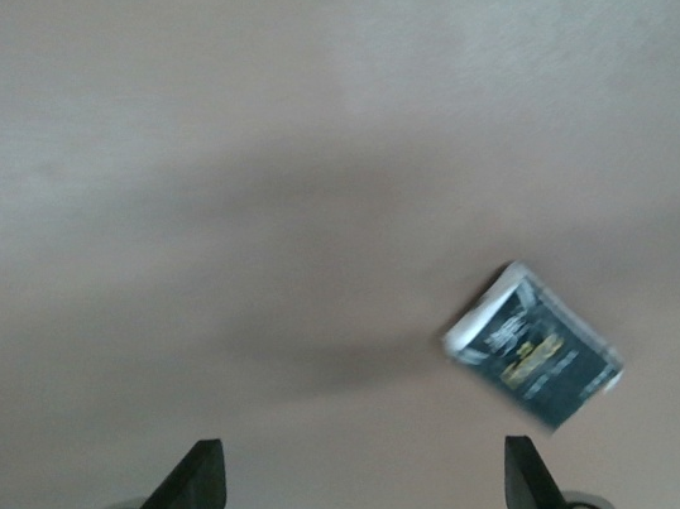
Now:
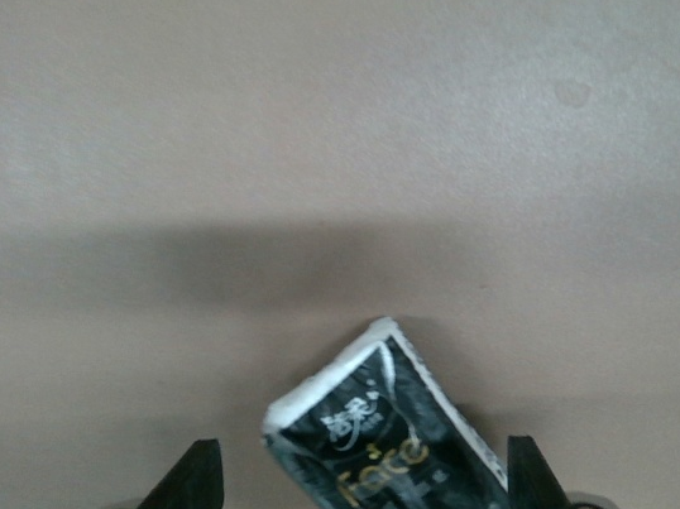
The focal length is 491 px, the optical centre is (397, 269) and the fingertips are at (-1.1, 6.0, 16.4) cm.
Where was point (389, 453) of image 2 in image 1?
[538, 346]
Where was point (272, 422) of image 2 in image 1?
[456, 342]
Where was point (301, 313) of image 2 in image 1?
[454, 272]
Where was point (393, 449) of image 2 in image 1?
[541, 343]
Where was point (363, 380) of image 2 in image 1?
[514, 306]
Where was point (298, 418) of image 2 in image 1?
[475, 336]
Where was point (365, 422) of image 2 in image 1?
[520, 330]
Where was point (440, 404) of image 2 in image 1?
[564, 312]
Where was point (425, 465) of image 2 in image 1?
[562, 349]
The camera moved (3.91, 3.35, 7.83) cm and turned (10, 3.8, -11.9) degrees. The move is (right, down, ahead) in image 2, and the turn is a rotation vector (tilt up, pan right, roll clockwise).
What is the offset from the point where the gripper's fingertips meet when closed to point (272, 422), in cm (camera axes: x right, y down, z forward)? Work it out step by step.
In image 1: (456, 342)
Lens distortion: small
Without the rotation = (456, 342) rotated by (-10, -3.8, 11.9) degrees = (399, 440)
Shift in x = 399 - 272 = 127 px
Pixels from centre = 399 - 397 = 2 px
Depth = (focal length × move right - pixels from centre × move ahead) / shift = (491 × 3.91 - 2 × 7.83) / 127 = (1919.81 - 15.66) / 127 = 1904.15 / 127 = 15.0 cm
Right of the camera = (x - centre x) × depth / focal length = (272 - 397) × 15.0 / 491 = -3.8 cm
Down from the camera = (y - centre y) × depth / focal length = (422 - 269) × 15.0 / 491 = 4.7 cm
Offset = (right, down, depth) - fingertips = (-3.8, 4.7, 15.0) - (-1.1, 6.0, 16.4) = (-2.7, -1.3, -1.4) cm
Between the fingers? maybe
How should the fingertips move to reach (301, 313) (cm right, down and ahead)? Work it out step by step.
In image 1: (454, 272)
Lens distortion: small
Without the rotation = (454, 272) rotated by (-10, -3.8, 11.9) degrees = (411, 366)
Shift in x = 411 - 301 = 110 px
Pixels from centre = 411 - 397 = 14 px
Depth = (focal length × move right - pixels from centre × move ahead) / shift = (491 × 3.91 - 14 × 7.83) / 110 = (1919.81 - 109.62) / 110 = 1810.19 / 110 = 16.5 cm
Right of the camera = (x - centre x) × depth / focal length = (301 - 397) × 16.5 / 491 = -3.2 cm
Down from the camera = (y - centre y) × depth / focal length = (313 - 269) × 16.5 / 491 = 1.5 cm
Offset = (right, down, depth) - fingertips = (-3.2, 1.5, 16.5) - (-1.1, 6.0, 16.4) = (-2.1, -4.5, 0.1) cm
Between the fingers? no
